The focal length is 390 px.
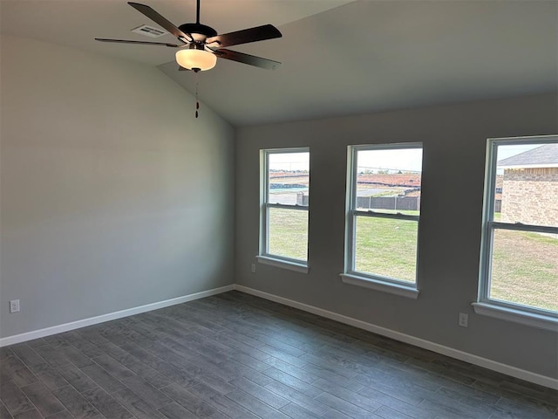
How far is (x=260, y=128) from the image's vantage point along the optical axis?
5.14 m

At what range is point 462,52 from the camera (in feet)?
9.41

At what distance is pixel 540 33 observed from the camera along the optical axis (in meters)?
2.51

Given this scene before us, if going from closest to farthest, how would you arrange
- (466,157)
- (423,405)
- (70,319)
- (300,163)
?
1. (423,405)
2. (466,157)
3. (70,319)
4. (300,163)

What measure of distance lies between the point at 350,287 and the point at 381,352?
0.83 m

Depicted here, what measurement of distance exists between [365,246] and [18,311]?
3.53m

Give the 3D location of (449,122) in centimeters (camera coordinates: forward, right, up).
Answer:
(351, 154, 79)

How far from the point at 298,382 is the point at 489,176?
7.79 ft

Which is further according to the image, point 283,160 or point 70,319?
point 283,160

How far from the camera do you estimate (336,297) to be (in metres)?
4.43

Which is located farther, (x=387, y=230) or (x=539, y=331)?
(x=387, y=230)

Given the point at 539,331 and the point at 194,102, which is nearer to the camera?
the point at 539,331

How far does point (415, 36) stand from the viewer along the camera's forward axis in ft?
9.34

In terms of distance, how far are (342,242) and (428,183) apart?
1.15m

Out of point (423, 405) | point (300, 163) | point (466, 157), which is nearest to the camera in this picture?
point (423, 405)

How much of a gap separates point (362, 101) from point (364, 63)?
1.90 feet

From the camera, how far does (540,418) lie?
2.65m

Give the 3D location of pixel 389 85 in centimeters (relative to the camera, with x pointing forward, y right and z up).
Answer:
(351, 100, 112)

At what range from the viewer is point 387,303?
4.00 metres

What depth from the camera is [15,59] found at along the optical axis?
3.55 m

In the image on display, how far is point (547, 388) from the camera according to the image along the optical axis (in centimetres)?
304

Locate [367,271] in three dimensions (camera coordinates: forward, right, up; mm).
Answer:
(4246, 970, -683)

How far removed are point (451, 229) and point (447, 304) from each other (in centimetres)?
70
